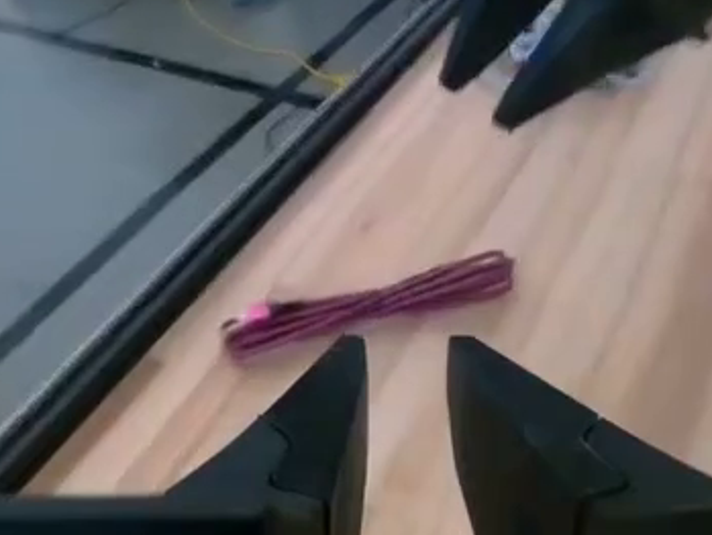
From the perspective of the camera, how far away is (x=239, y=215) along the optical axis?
427 mm

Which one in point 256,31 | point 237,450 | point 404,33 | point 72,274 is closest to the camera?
point 237,450

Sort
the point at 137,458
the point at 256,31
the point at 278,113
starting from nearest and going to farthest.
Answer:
the point at 137,458
the point at 278,113
the point at 256,31

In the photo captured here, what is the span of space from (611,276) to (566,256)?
0.03 meters

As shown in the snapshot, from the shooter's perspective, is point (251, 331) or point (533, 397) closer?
point (533, 397)

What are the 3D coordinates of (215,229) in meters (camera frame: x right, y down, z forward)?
(-0.090, -0.024, 0.419)

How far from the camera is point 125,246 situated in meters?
1.74

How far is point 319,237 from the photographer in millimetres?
426

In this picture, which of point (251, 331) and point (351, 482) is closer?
point (351, 482)

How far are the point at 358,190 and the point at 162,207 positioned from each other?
1.50m

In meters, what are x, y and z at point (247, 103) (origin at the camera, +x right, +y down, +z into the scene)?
(-0.355, -0.539, 2.154)

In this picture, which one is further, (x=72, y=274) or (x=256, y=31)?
(x=256, y=31)

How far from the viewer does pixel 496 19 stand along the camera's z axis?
27.4 centimetres

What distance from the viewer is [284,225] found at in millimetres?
438

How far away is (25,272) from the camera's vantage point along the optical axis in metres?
1.72

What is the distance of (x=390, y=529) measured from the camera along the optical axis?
0.963ft

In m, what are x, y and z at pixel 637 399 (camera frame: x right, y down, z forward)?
(0.136, 0.064, 0.322)

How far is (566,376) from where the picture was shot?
0.33m

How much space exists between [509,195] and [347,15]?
2.25 meters

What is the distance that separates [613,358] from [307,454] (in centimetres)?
30.5

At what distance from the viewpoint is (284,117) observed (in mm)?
2061

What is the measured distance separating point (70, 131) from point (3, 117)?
1.045ft

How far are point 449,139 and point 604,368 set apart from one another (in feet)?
0.69
